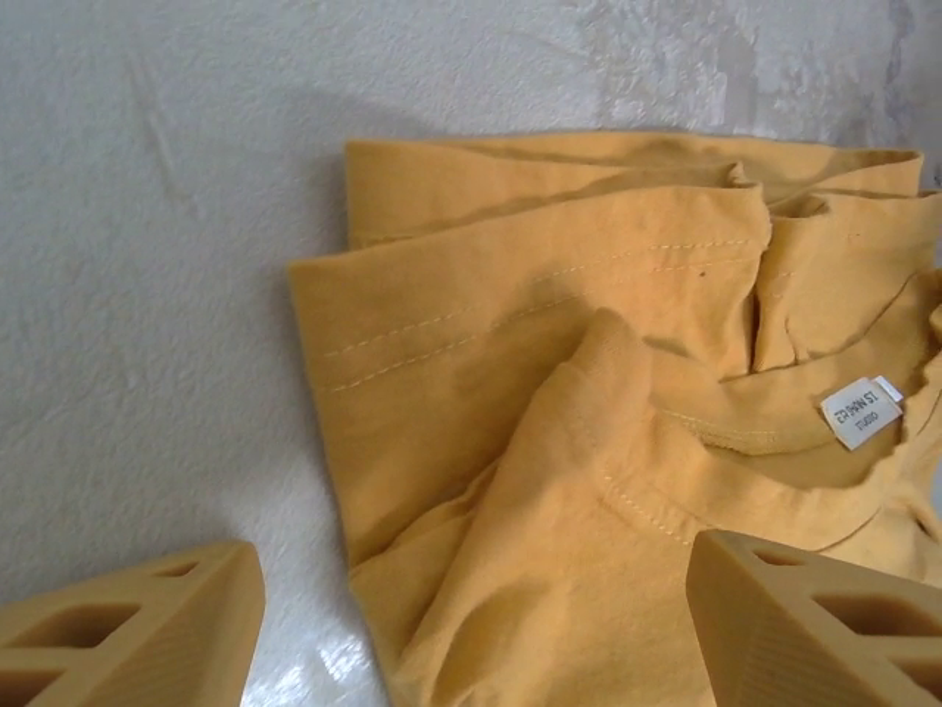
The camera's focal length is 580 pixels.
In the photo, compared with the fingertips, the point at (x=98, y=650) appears lower.
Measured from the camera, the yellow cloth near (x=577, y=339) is 127 millimetres away.
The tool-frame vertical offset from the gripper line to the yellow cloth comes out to 18 millimetres up.
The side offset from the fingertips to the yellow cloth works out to 24 millimetres right.
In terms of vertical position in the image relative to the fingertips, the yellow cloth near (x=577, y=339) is further up.
